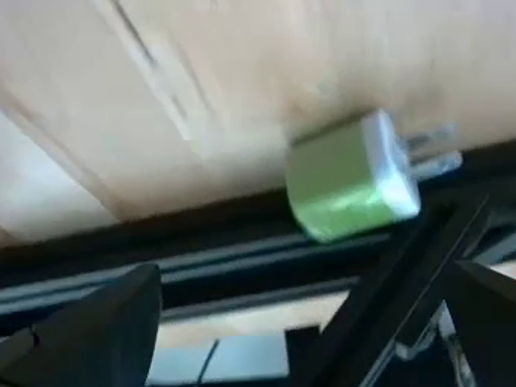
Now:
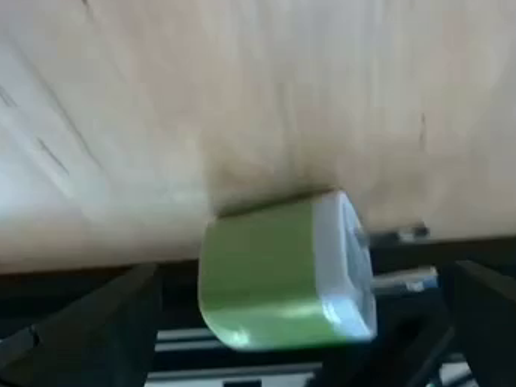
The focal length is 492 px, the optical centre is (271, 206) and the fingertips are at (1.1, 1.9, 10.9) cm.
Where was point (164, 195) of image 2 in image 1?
[254, 132]
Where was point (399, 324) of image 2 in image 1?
[437, 210]
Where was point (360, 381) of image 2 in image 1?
[409, 257]
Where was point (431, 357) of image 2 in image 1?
[462, 234]
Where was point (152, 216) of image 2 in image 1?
[246, 151]
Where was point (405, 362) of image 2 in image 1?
[441, 241]
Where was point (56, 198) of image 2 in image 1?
[179, 143]
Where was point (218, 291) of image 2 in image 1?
[303, 193]
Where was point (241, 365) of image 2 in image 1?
[322, 269]
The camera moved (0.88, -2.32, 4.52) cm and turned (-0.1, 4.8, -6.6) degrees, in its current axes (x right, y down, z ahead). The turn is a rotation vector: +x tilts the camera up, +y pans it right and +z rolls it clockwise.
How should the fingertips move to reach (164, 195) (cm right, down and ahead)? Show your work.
Match in image 1: (254, 132)
Lens distortion: small
Without the rotation = (254, 132) rotated by (0.1, -4.8, 6.6) degrees = (221, 127)
Shift in y = 127 − 195 = -68 px
Pixels from centre = 127 − 206 = -79 px
Depth = (focal length × move down − pixels from centre × move ahead) / shift = (492 × (-2.32) − (-79) × 4.52) / (-68) = (-1141.44 − (-357.08)) / (-68) = -784.36 / (-68) = 11.5 cm
Right of the camera = (x − centre x) × depth / focal length = (164 − 271) × 11.5 / 492 = -2.5 cm
Down from the camera = (y − centre y) × depth / focal length = (195 − 206) × 11.5 / 492 = -0.3 cm
From the fingertips = (right, down, depth) − fingertips = (-2.5, -0.3, 11.5) − (1.1, 1.9, 10.9) = (-3.6, -2.2, 0.6) cm
Would closing now pinch that exact spot? maybe
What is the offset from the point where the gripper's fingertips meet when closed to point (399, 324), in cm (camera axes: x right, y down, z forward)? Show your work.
Match in image 1: (437, 210)
Lens distortion: small
Without the rotation = (437, 210) rotated by (0.1, -4.8, 6.6) degrees = (391, 225)
Shift in y = 225 − 324 = -99 px
Pixels from centre = 225 − 206 = 19 px
Depth = (focal length × move down − pixels from centre × move ahead) / shift = (492 × (-2.32) − 19 × 4.52) / (-99) = (-1141.44 − 85.88) / (-99) = -1227.32 / (-99) = 12.4 cm
Right of the camera = (x − centre x) × depth / focal length = (399 − 271) × 12.4 / 492 = 3.2 cm
Down from the camera = (y − centre y) × depth / focal length = (324 − 206) × 12.4 / 492 = 3.0 cm
From the fingertips = (right, down, depth) − fingertips = (3.2, 3.0, 12.4) − (1.1, 1.9, 10.9) = (2.1, 1.1, 1.5) cm
Would closing now pinch that exact spot? maybe
